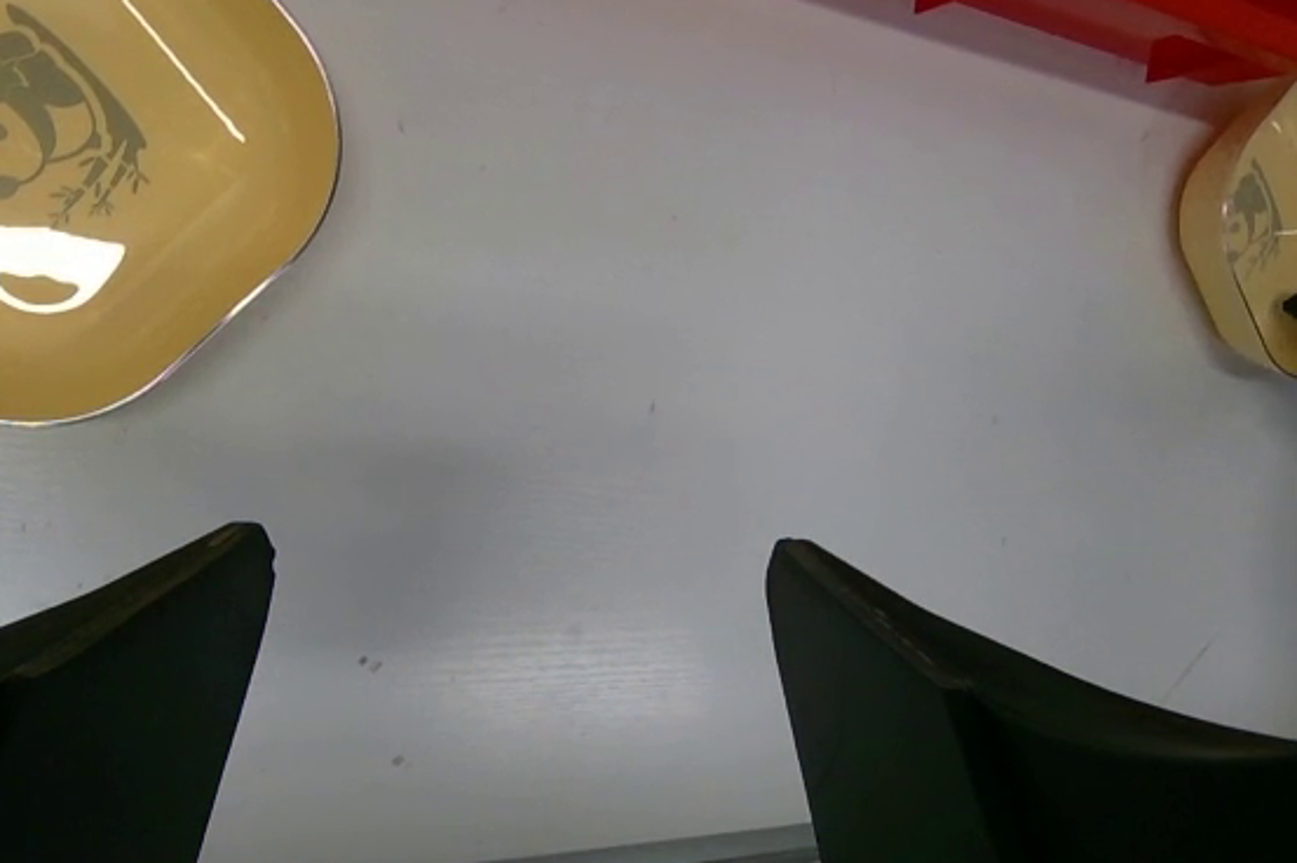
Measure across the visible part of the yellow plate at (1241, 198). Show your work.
Physical size ~ 11.9 cm
Opposite edges: (1240, 118), (1240, 352)
Apparent size = 352 - 118 = 234 px
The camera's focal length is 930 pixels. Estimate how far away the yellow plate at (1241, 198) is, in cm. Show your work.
Distance from the camera = focal length * physical size / apparent size = 930 * 11.9 / 234 = 47.3 cm
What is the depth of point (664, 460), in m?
0.362
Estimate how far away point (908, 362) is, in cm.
40.4
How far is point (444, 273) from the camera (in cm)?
31.6
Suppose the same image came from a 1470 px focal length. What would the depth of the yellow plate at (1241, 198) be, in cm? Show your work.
Distance from the camera = focal length * physical size / apparent size = 1470 * 11.9 / 234 = 74.8 cm
